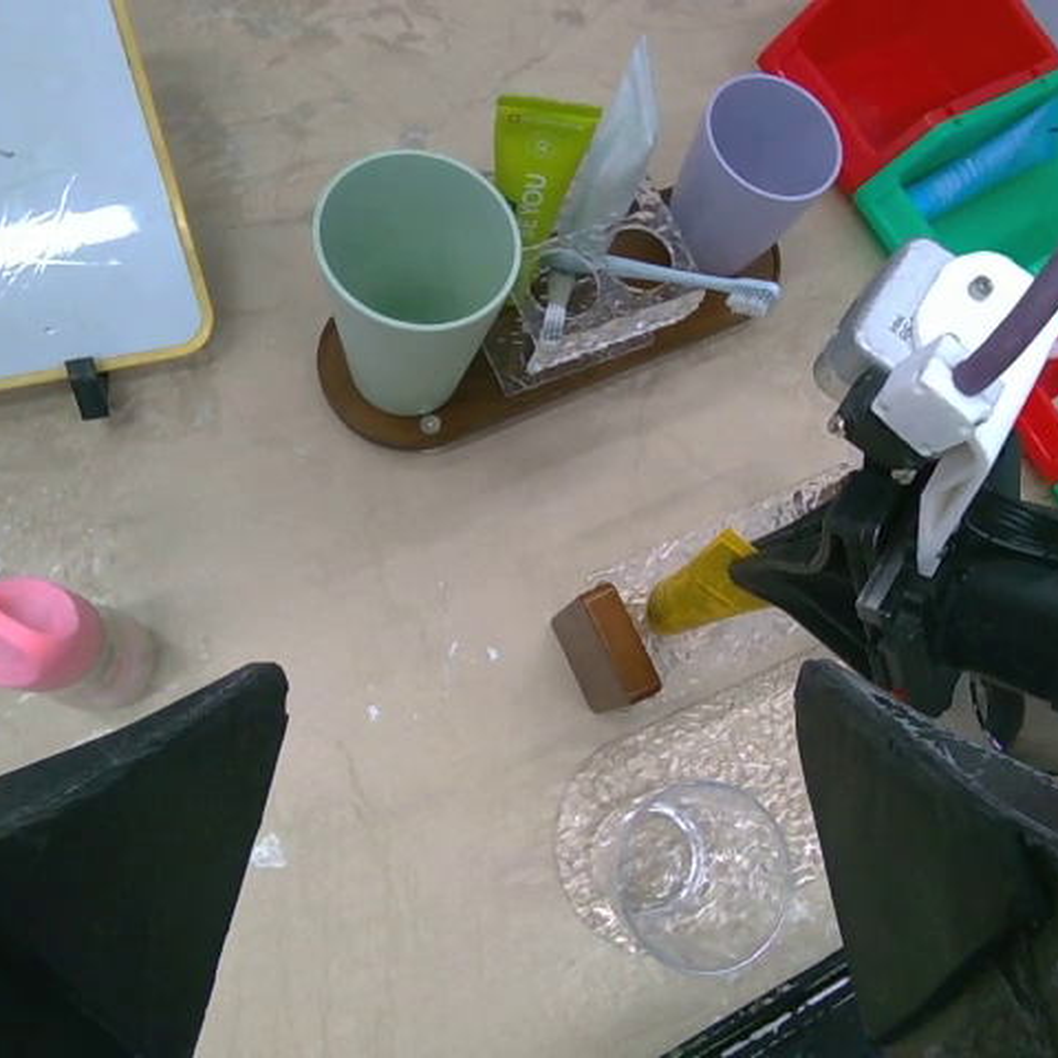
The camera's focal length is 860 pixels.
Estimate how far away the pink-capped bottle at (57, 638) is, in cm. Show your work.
Real size ≈ 3.9 cm
Opposite edges: (43, 693), (69, 592)
Size in pixels = √((69 − 43)² + (693 − 592)²) = 104 px
Depth = focal length × real size / size in pixels = 860 × 3.9 / 104 = 32.2 cm
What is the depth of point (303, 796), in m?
0.439
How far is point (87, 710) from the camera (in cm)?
42.3
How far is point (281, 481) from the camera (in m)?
0.476
